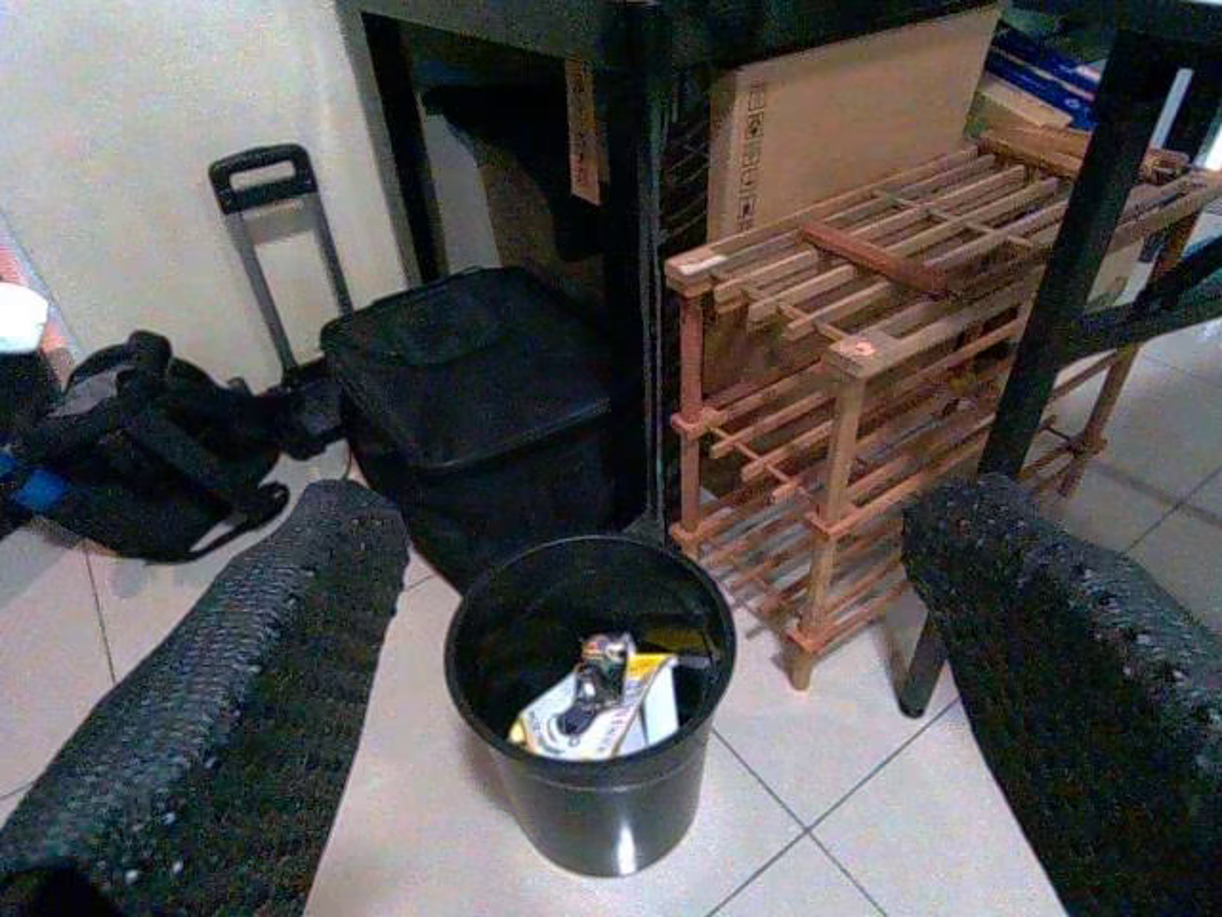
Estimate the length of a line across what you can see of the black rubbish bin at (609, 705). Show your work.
Physical size ≈ 22.7 cm
Edge pixels: (446, 663), (707, 731)
Apparent size = √((707 − 446)² + (731 − 663)²) = 270 px
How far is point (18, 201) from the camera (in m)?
1.070
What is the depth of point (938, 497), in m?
0.104
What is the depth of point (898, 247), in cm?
75.1
